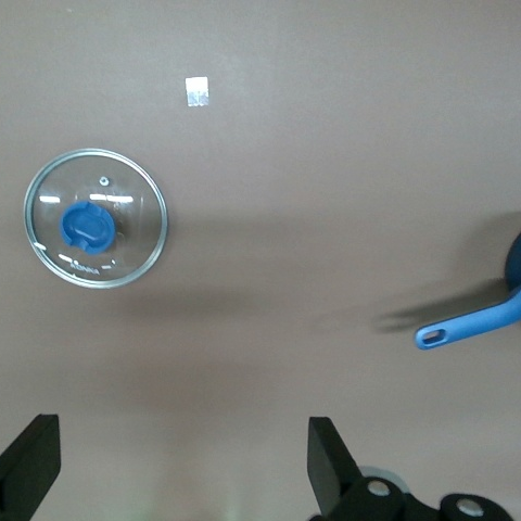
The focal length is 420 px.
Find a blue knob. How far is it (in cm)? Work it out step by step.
Location: (87, 227)
Opposite edges: (62, 215), (113, 238)
Size in the image = √((113 − 62)² + (238 − 215)²) = 56 px
Real size ≈ 6.1 cm
Depth = focal length × real size / size in the image = 420 × 6.1 / 56 = 45.8 cm
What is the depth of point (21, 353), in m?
0.564
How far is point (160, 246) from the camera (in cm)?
52.4
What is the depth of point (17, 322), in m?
0.551
